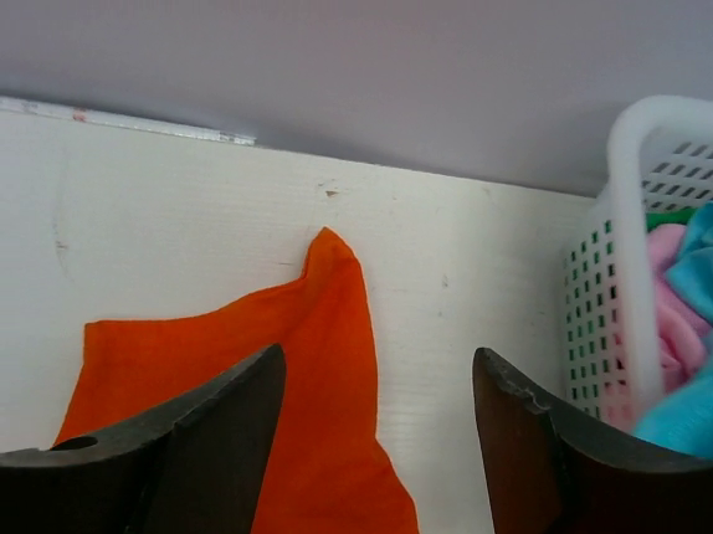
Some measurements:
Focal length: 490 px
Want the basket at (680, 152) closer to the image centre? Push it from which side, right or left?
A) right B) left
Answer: A)
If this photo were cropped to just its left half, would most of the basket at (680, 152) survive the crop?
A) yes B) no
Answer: B)
